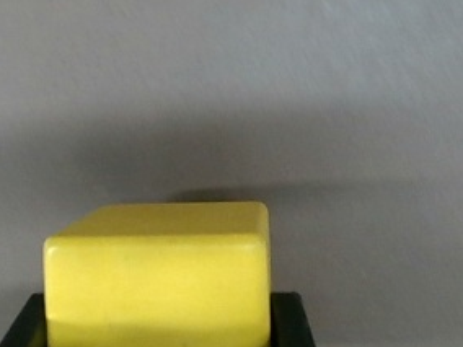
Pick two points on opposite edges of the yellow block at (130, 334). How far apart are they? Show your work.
True size ≈ 4.8 cm
Edges: (48, 336), (268, 333)
Size in the image = √((268 − 48)² + (336 − 333)²) = 220 px
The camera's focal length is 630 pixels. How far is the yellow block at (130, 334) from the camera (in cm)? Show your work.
Depth = focal length × true size / size in the image = 630 × 4.8 / 220 = 13.7 cm
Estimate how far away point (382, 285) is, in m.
0.190
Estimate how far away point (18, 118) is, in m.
0.201
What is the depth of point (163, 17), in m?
0.196
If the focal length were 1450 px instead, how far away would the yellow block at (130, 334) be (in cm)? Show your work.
Depth = focal length × true size / size in the image = 1450 × 4.8 / 220 = 31.6 cm
